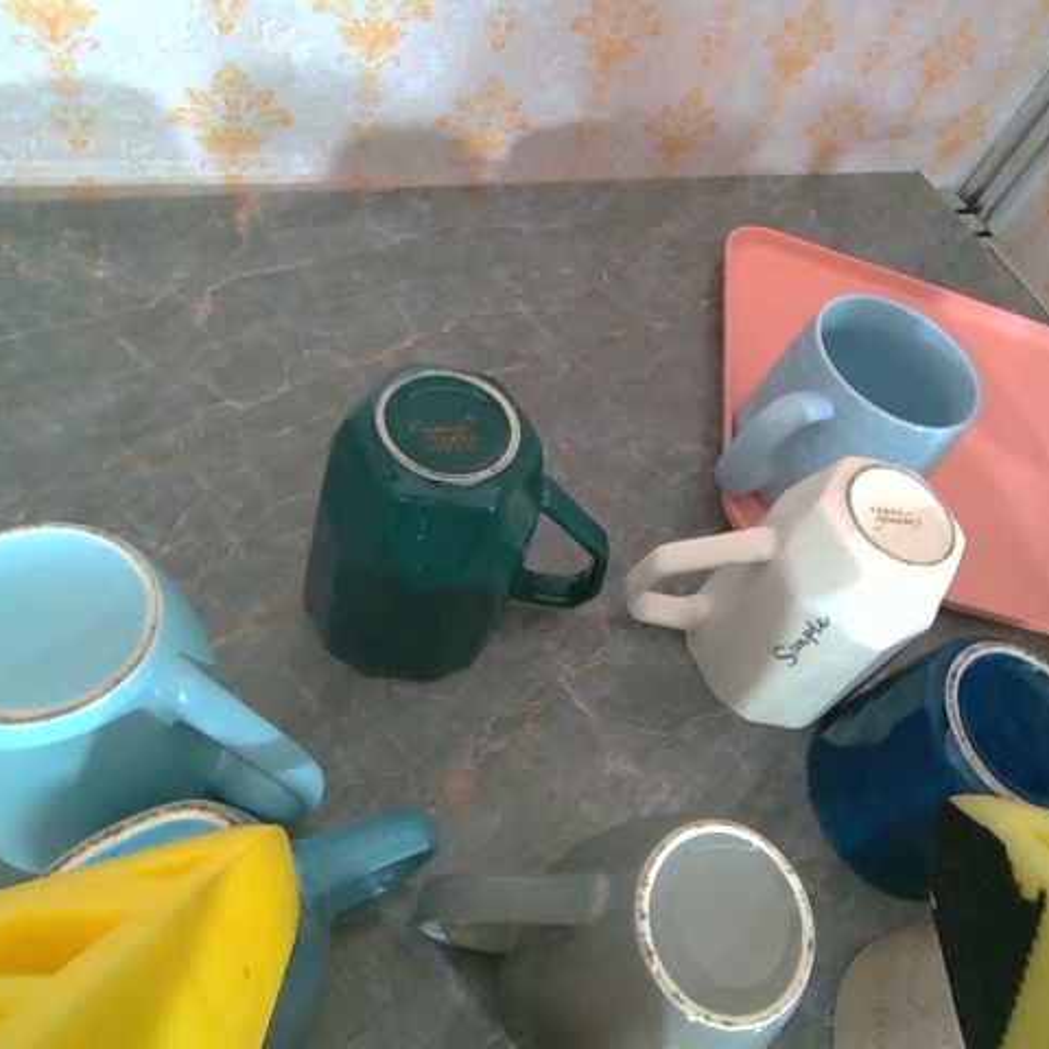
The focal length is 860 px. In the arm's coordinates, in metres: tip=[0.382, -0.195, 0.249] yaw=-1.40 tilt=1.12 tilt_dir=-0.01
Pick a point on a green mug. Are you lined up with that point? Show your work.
Green mug: at (438, 490)
Going straight down, the gripper lands at: (368, 1048)
Offset right in the picture ≈ -0.013 m, after correcting for the viewing angle (in raw pixels, the point is right of the landing spot)
Offset up in the picture ≈ 0.138 m
Picture right, in the arm's axes = (cos(yaw), sin(yaw)) = (cos(-1.40), sin(-1.40)) = (0.170, -0.985)
Picture up, in the arm's axes = (-sin(yaw), cos(yaw)) = (0.985, 0.170)
Move = offset right · picture right + offset up · picture up = -0.013 · (0.170, -0.985) + 0.138 · (0.985, 0.170) = (0.134, 0.036) m
Goal = tip + move = (0.382, -0.195) + (0.134, 0.036) = (0.516, -0.159) m
Distance to move = √(0.134² + 0.036²) = 0.139 m
Lined up (within 0.02 m)? 0.139 ≥ 0.02, so no
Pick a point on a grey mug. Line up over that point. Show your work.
Grey mug: at (665, 934)
Going straight down, the gripper lands at: (368, 1048)
Offset right in the picture ≈ 0.061 m
Offset up in the picture ≈ 0.019 m
Picture right, in the arm's axes = (cos(yaw), sin(yaw)) = (cos(-1.40), sin(-1.40)) = (0.170, -0.985)
Picture up, in the arm's axes = (-sin(yaw), cos(yaw)) = (0.985, 0.170)
Move = offset right · picture right + offset up · picture up = 0.061 · (0.170, -0.985) + 0.019 · (0.985, 0.170) = (0.029, -0.057) m
Goal = tip + move = (0.382, -0.195) + (0.029, -0.057) = (0.411, -0.252) m
Distance to move = √(0.029² + (-0.057)²) = 0.064 m
Already lined up (within 0.02 m)? 0.064 ≥ 0.02, so no
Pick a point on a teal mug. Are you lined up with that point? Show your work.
Teal mug: at (350, 864)
Going straight down, the gripper lands at: (368, 1048)
Offset right in the picture ≈ -0.019 m
Offset up in the picture ≈ 0.036 m
Picture right, in the arm's axes = (cos(yaw), sin(yaw)) = (cos(-1.40), sin(-1.40)) = (0.170, -0.985)
Picture up, in the arm's axes = (-sin(yaw), cos(yaw)) = (0.985, 0.170)
Move = offset right · picture right + offset up · picture up = -0.019 · (0.170, -0.985) + 0.036 · (0.985, 0.170) = (0.032, 0.025) m
Goal = tip + move = (0.382, -0.195) + (0.032, 0.025) = (0.414, -0.170) m
Distance to move = √(0.032² + 0.025²) = 0.041 m
Lined up (within 0.02 m)? 0.041 ≥ 0.02, so no
